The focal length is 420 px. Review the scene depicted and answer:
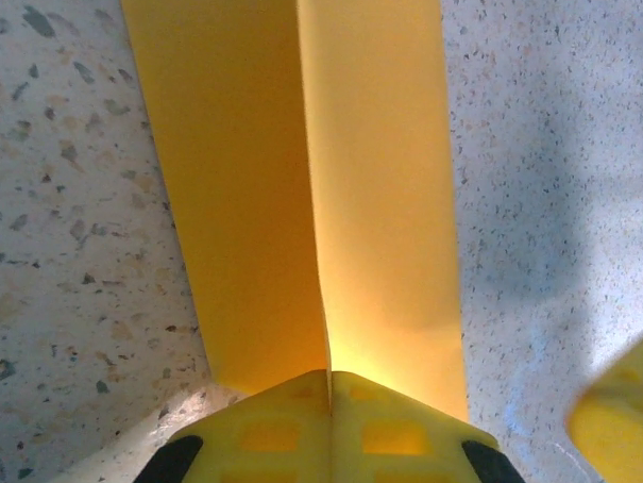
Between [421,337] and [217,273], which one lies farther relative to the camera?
[421,337]

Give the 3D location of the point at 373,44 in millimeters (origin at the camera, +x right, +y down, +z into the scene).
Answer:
(15, -55, 115)

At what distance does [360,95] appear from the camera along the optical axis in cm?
11.5

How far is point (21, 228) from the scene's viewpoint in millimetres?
73

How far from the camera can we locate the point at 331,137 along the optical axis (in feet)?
0.361

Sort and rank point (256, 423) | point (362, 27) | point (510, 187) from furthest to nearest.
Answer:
point (510, 187)
point (362, 27)
point (256, 423)

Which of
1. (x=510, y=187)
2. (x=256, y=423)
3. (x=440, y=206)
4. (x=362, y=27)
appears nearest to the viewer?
(x=256, y=423)

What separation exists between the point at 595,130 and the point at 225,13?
20.9 centimetres

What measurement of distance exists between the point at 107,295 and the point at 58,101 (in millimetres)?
37

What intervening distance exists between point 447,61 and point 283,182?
0.078 m

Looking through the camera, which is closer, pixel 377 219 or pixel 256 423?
pixel 256 423

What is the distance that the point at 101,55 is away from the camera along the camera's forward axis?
76 mm

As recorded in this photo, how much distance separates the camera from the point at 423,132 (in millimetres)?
133

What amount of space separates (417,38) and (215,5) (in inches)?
2.66

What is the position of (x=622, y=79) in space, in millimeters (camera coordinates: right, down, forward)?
(167, -90, 226)

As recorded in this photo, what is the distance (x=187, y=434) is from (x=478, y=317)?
0.135 metres

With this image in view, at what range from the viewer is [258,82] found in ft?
0.297

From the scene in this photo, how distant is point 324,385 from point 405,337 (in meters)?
0.067

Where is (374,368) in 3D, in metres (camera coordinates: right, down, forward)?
(0.017, 0.041, 0.134)

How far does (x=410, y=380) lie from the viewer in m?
0.147

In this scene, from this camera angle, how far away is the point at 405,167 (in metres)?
0.130

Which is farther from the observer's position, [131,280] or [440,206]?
[440,206]

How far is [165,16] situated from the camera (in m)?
0.079
